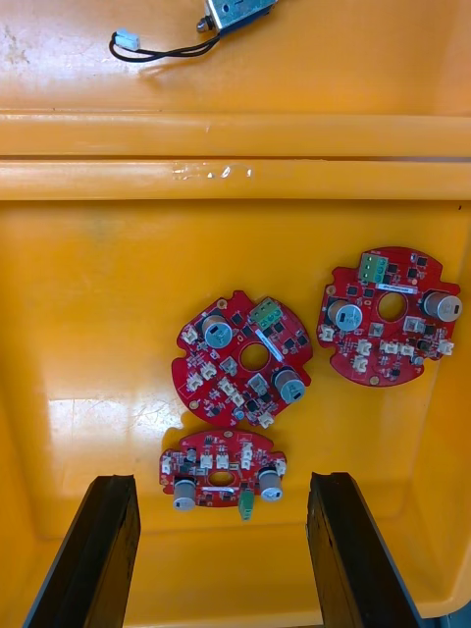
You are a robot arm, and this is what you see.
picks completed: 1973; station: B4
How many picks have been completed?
1973 picks
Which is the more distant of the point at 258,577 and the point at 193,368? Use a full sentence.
As for the point at 258,577 and the point at 193,368, the farther away is the point at 258,577.
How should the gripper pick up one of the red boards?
Grip it gently by the edges of the board, without squeezing the parts mounted on it.
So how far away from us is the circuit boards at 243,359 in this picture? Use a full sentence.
The photo places the circuit boards at 243,359 at a depth of 25.2 centimeters.
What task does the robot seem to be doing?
It seems to be picking electronic parts out of a yellow bin.
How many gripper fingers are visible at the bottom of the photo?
Two fingers
